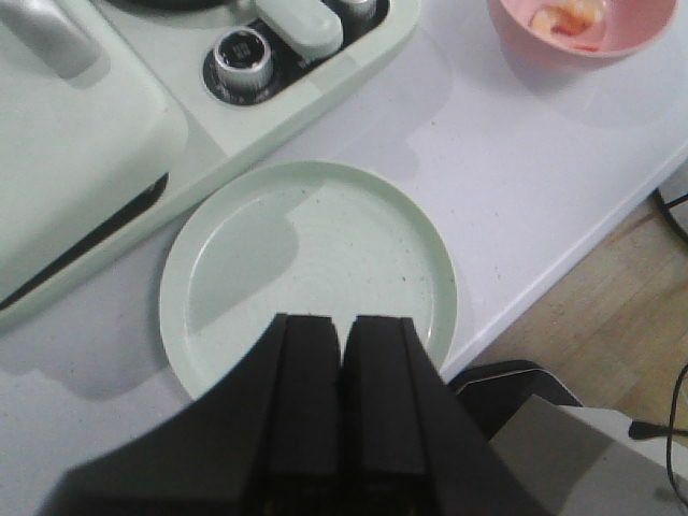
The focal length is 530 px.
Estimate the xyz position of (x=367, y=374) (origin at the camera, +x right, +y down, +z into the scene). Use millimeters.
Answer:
(4, 24, 90)

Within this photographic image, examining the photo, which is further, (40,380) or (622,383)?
(622,383)

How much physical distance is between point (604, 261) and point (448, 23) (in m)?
0.97

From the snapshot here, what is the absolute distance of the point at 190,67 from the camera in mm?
326

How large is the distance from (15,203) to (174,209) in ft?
0.29

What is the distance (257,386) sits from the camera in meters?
0.09

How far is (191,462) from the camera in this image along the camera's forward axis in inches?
2.60

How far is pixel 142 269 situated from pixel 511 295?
0.25m

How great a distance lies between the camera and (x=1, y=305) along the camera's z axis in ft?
0.92

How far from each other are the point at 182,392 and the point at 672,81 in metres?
0.43

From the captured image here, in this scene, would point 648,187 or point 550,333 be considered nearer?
point 648,187

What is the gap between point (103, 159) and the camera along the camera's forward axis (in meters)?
0.25

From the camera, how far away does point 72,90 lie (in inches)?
9.90

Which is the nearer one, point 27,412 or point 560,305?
point 27,412

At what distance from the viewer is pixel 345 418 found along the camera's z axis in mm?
89

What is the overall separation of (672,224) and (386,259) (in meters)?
1.15

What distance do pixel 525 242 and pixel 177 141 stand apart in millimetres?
240

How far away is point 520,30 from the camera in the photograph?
35.8cm

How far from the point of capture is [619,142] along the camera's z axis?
39.9 centimetres

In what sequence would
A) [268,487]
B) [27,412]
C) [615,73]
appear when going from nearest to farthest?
[268,487]
[27,412]
[615,73]

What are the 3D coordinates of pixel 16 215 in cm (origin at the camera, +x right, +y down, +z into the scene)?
(-14.9, -0.8, 24.2)

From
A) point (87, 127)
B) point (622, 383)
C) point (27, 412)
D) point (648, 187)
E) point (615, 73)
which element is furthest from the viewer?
point (622, 383)

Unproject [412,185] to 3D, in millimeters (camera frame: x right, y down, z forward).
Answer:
(48, -35, 377)
